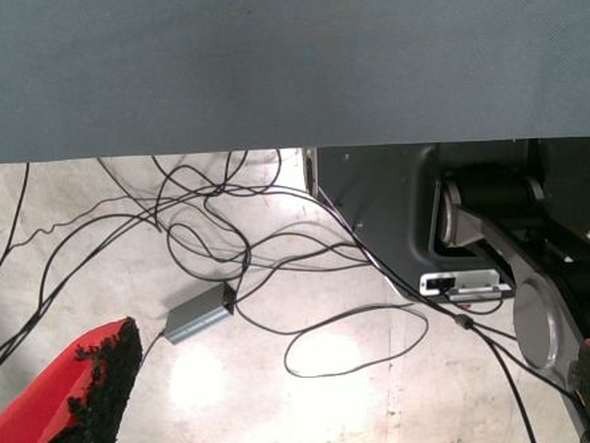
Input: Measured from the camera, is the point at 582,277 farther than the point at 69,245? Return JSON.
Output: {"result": false}
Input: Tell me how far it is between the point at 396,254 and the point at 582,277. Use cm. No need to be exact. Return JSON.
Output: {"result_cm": 45}
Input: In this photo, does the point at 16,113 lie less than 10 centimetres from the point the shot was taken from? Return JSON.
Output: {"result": false}
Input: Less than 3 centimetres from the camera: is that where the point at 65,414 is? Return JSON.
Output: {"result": false}
